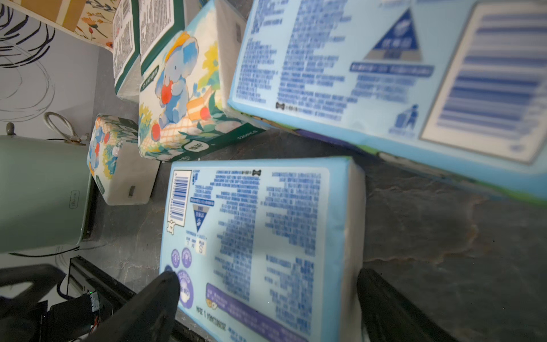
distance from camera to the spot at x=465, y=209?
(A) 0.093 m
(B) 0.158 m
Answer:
A
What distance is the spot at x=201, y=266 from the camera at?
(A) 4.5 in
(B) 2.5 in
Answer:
A
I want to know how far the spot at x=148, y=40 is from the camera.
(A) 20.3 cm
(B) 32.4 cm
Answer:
A
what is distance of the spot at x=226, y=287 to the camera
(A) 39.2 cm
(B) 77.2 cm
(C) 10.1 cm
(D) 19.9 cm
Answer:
C
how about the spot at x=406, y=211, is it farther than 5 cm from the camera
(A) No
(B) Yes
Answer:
B
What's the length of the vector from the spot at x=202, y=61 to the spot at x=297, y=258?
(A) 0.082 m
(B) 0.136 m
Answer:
B
